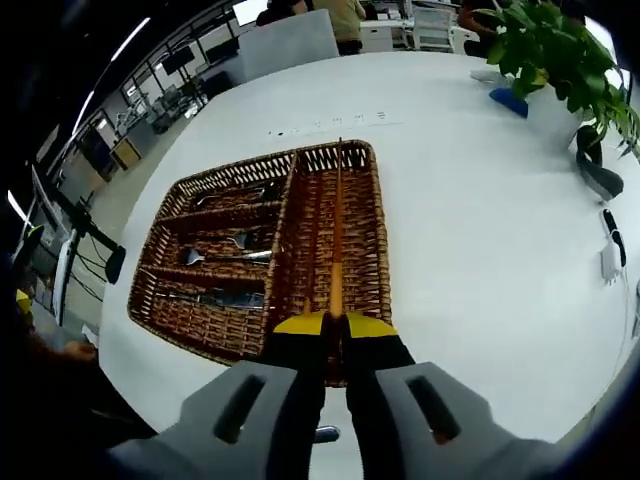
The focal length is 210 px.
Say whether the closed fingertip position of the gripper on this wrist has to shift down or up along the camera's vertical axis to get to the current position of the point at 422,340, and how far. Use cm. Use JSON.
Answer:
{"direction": "down", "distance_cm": 5.2}

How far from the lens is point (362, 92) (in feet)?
1.411

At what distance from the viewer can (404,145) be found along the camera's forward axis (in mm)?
297

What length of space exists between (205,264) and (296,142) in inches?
10.04

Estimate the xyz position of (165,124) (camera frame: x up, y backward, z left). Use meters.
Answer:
(2.349, -3.462, 3.950)

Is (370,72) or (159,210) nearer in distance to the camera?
(159,210)

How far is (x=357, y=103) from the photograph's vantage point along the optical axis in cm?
39.9

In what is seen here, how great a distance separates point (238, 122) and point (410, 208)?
49.9 centimetres

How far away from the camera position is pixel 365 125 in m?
0.346

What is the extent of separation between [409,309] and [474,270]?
0.268ft

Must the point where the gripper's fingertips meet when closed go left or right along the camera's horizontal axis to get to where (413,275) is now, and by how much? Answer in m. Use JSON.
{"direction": "right", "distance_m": 0.070}

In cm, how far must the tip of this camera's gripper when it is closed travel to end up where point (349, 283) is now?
7.2

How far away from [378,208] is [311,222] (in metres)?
0.090

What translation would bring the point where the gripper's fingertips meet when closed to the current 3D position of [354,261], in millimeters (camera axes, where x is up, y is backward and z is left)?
(16, -83, -12)

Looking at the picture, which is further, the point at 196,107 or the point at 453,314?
the point at 196,107

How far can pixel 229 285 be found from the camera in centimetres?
20.3

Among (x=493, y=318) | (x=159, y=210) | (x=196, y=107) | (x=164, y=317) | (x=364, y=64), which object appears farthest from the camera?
(x=196, y=107)

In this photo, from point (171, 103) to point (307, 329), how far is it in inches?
234.94

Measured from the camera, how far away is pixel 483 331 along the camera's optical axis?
0.470 ft

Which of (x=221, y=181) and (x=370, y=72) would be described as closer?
(x=221, y=181)

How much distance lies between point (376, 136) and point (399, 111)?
0.100 metres

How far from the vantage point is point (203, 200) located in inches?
12.25

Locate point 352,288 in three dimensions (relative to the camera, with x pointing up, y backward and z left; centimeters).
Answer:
(-6.3, -19.6, -2.1)

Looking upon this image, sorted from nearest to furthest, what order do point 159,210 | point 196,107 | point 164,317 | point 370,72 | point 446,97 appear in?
1. point 164,317
2. point 159,210
3. point 446,97
4. point 370,72
5. point 196,107

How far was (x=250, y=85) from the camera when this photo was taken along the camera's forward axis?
712 mm

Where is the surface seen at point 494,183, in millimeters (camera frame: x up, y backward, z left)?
(55, -226, -228)

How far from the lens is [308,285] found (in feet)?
0.673
